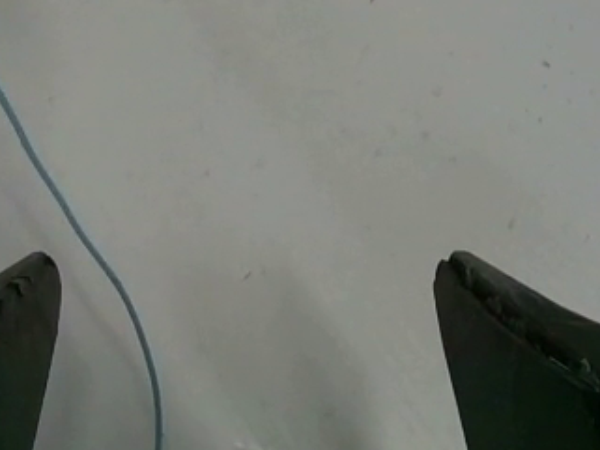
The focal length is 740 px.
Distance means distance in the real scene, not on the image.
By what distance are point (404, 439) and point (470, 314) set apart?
0.346ft

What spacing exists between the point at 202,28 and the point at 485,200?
124mm

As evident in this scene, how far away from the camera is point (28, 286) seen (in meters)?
0.126

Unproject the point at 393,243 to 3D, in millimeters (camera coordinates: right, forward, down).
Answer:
(31, 253, 6)

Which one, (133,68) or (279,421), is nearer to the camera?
(279,421)

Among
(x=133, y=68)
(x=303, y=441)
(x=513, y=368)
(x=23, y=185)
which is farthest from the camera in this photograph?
(x=133, y=68)

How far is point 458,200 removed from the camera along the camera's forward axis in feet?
0.860

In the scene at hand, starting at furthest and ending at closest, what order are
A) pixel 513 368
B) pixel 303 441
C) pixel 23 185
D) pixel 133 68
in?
1. pixel 133 68
2. pixel 23 185
3. pixel 303 441
4. pixel 513 368

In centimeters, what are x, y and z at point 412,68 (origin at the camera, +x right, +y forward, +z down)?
(4.2, 28.3, -6.1)

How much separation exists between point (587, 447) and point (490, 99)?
0.210 metres

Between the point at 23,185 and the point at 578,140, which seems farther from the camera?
the point at 578,140

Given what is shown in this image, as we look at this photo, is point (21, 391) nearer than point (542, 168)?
Yes

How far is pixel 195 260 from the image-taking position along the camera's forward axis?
0.242m

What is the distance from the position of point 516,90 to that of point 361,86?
60 mm

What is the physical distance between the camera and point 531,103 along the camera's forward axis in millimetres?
282

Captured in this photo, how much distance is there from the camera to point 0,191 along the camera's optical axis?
0.797ft

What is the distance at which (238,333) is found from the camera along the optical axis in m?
0.234

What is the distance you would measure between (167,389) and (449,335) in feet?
0.352

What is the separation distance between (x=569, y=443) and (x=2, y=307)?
0.083 meters

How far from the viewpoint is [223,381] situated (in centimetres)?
22.7

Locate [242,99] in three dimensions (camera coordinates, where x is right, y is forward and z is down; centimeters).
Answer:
(-2.2, 26.9, -4.6)

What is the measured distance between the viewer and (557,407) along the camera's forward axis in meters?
0.096

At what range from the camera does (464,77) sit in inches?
11.18
